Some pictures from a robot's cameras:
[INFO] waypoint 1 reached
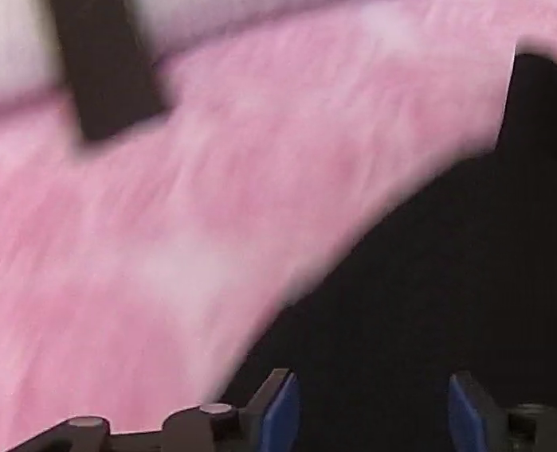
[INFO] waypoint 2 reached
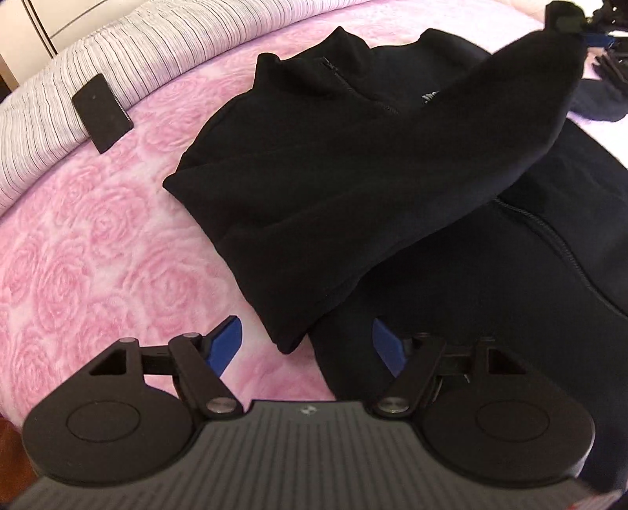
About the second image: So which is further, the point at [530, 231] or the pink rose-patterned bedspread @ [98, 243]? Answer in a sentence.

Of the pair the point at [530, 231] and the pink rose-patterned bedspread @ [98, 243], the one farther out is the pink rose-patterned bedspread @ [98, 243].

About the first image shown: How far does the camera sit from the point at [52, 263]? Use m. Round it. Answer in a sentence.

The estimated depth of the point at [52, 263] from the camera is 0.33 m.

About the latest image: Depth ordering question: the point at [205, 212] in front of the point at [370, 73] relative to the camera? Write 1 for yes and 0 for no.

1

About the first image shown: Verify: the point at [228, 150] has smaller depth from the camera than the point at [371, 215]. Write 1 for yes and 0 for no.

0

